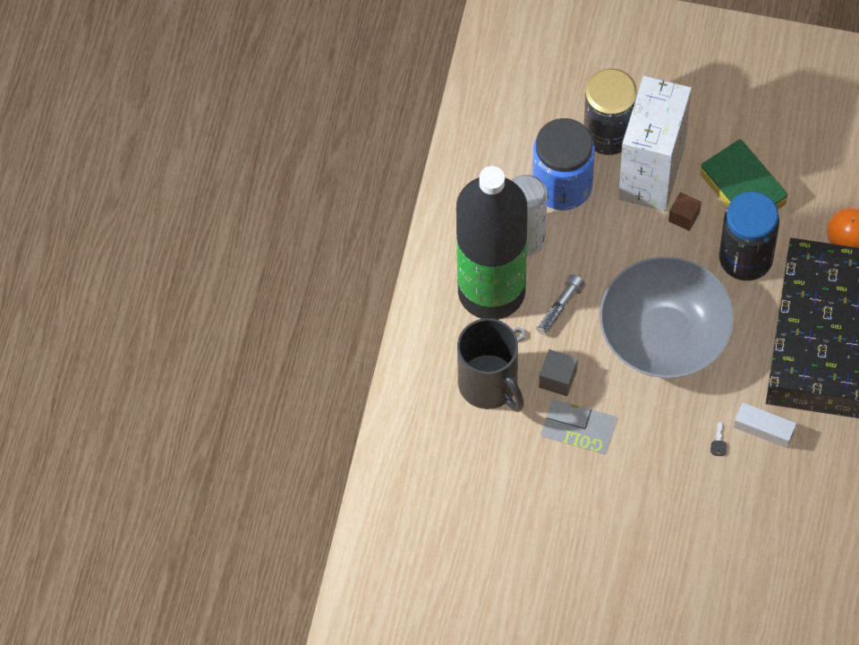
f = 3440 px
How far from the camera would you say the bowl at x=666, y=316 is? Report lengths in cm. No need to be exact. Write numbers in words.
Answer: four hundred forty centimetres
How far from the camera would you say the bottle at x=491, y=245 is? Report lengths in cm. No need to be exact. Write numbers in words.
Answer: four hundred twenty-two centimetres
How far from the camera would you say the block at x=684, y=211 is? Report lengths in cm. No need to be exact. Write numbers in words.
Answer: four hundred forty-four centimetres
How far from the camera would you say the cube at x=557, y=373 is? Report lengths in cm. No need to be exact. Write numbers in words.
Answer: four hundred thirty-four centimetres
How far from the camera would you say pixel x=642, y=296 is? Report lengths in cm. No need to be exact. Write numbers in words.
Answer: four hundred forty-one centimetres
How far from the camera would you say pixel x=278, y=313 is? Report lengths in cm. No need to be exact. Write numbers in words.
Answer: five hundred thirty centimetres
